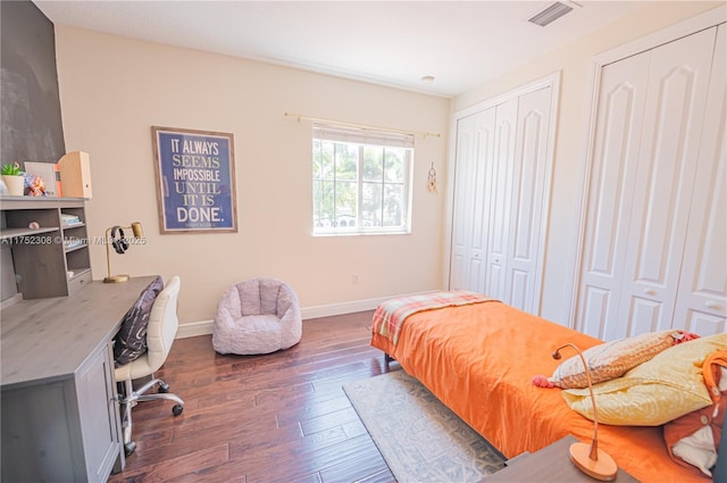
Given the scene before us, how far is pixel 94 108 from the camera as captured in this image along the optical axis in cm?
258

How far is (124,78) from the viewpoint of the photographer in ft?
8.64

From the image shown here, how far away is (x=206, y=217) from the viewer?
300 centimetres

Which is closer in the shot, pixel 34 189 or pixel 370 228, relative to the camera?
pixel 34 189

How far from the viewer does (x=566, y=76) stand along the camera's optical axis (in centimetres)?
269

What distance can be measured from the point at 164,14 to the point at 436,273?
3970 millimetres

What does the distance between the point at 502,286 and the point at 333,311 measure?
201cm

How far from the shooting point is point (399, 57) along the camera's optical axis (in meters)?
2.92

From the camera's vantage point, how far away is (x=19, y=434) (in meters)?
1.12

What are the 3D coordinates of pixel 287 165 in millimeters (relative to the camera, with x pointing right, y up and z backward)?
(-831, 837, -3285)

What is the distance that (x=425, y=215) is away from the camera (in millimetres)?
4125

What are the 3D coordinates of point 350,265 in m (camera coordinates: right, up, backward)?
(-0.16, -0.30, -3.75)

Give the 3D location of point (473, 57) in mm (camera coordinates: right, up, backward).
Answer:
(1064, 1786, -2898)

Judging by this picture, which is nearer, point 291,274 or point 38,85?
point 38,85

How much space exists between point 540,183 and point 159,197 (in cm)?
368

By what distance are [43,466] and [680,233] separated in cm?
362

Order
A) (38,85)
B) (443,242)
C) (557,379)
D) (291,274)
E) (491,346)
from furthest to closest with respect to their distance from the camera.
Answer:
(443,242)
(291,274)
(38,85)
(491,346)
(557,379)

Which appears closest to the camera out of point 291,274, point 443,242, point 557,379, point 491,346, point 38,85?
point 557,379

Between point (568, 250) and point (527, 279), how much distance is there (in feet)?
1.70

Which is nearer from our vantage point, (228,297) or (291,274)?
(228,297)

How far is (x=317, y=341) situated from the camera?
3002mm

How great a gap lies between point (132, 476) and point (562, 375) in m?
2.17

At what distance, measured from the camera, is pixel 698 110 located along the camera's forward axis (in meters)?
1.94
